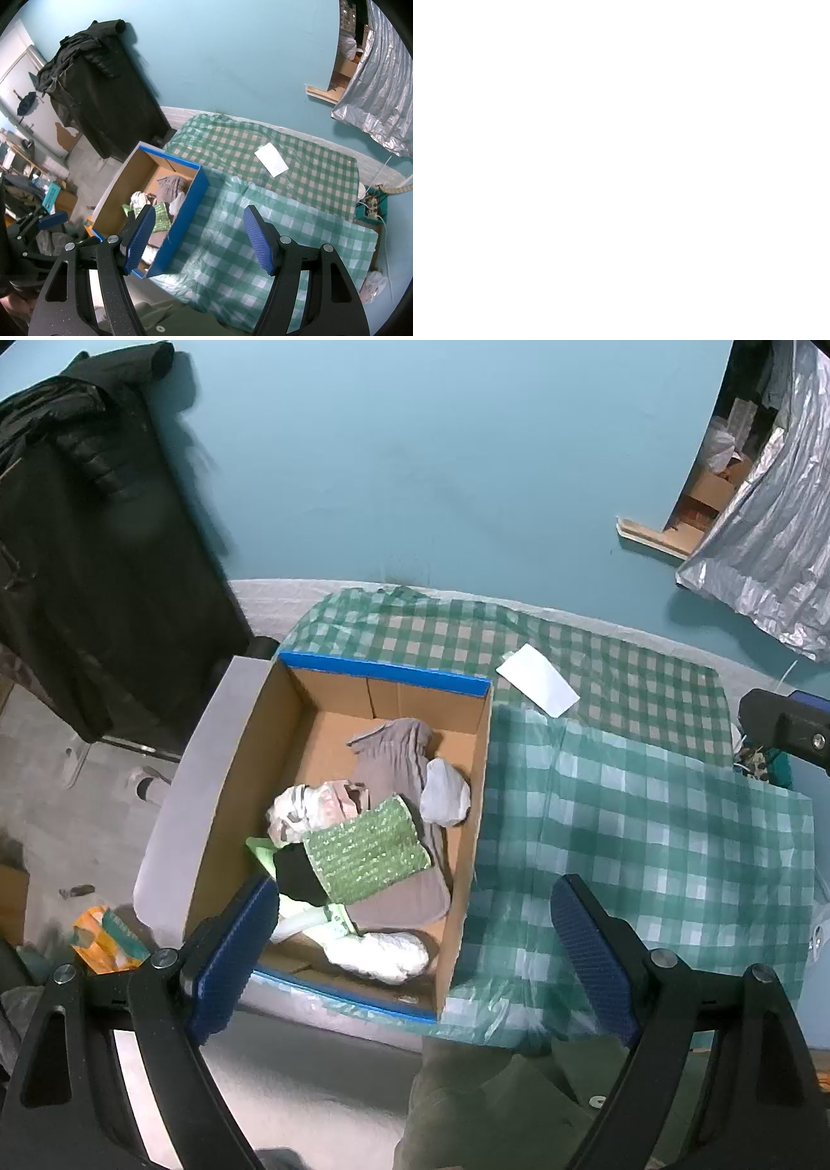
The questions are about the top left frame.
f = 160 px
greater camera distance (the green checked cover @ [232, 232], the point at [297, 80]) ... The point at [297, 80]
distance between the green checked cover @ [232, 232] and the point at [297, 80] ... 67.3 centimetres
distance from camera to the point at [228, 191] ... 44.8 centimetres
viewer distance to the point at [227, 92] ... 80.9 centimetres
